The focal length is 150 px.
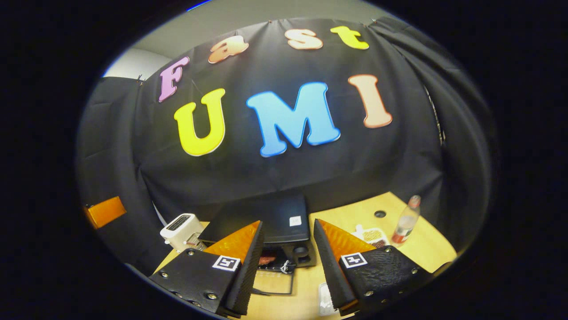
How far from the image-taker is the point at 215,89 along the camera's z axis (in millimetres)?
501

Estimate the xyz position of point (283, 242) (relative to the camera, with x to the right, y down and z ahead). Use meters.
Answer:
(-0.003, 0.213, 0.287)

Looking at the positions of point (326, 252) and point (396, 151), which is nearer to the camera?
point (326, 252)

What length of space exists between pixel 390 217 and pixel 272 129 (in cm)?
63.9

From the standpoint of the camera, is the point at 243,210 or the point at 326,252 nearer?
the point at 326,252

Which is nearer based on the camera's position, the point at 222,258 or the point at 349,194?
the point at 222,258

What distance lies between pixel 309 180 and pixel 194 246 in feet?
1.933

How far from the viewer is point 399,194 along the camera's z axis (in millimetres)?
553

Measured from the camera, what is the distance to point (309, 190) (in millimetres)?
611

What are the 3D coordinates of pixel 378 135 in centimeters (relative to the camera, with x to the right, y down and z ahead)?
(42.4, -13.9, 53.1)

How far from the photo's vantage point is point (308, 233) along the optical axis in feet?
0.981

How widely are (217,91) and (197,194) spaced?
57.6 cm

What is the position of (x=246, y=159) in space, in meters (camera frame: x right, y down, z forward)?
(-0.165, -0.015, 0.592)

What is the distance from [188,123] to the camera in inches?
21.13

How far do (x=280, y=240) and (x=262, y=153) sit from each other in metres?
0.398

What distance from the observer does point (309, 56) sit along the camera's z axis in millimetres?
480

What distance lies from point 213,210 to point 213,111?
1.810ft

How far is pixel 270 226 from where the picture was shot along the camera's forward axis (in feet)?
1.183

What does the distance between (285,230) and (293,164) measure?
1.083ft

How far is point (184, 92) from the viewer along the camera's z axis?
499 mm

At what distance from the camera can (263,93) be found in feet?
1.741
